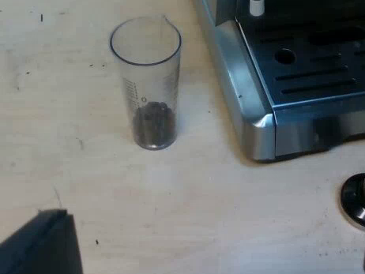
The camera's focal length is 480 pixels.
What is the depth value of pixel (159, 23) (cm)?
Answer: 36.4 cm
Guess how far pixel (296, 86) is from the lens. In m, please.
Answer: 0.398 m
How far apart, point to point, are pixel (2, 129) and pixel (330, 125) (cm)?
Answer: 29.0 cm
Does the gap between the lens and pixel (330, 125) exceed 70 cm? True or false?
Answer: False
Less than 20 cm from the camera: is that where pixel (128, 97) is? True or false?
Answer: False
